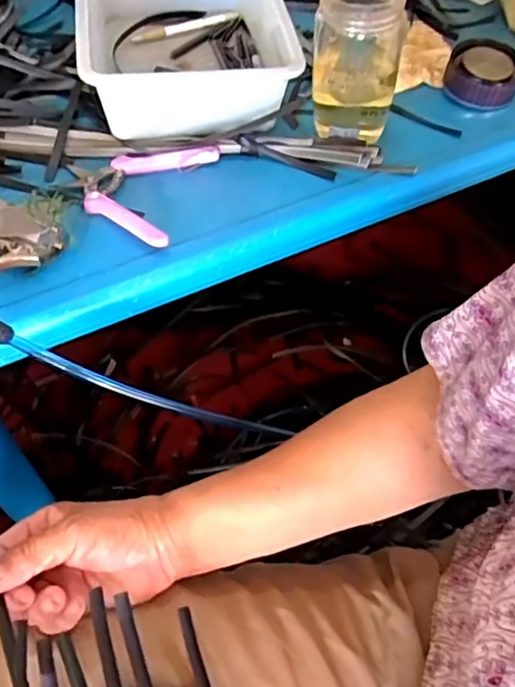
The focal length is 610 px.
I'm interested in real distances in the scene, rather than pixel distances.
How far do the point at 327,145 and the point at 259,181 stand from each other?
72 millimetres

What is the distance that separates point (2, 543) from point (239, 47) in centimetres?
57.0

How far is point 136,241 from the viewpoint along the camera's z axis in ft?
1.682

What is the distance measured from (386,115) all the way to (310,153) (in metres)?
0.105

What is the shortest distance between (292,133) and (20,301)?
32.5cm

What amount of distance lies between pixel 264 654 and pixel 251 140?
43.6 centimetres

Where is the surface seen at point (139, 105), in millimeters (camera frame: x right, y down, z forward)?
(-110, -223, 560)

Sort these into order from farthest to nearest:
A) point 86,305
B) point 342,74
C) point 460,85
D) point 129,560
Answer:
1. point 460,85
2. point 342,74
3. point 86,305
4. point 129,560

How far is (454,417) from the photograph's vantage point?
35.4 cm

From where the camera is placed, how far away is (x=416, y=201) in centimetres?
57.6

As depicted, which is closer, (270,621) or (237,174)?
(270,621)

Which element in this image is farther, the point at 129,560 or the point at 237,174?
the point at 237,174

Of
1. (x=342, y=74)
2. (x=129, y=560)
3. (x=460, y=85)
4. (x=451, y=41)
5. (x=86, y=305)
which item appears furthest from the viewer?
(x=451, y=41)

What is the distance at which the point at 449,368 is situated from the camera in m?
0.376

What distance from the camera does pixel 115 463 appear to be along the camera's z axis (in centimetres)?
95.2

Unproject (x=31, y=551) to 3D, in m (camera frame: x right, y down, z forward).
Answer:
(-0.140, 0.128, 0.378)

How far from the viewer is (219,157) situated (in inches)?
22.57

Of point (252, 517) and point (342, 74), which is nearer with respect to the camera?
point (252, 517)

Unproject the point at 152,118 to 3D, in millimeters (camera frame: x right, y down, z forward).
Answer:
(-100, -216, 575)

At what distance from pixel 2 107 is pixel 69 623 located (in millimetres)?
498

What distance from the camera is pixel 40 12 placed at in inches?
30.72

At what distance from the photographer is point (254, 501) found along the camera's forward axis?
0.411 meters

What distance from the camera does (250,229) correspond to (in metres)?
0.526
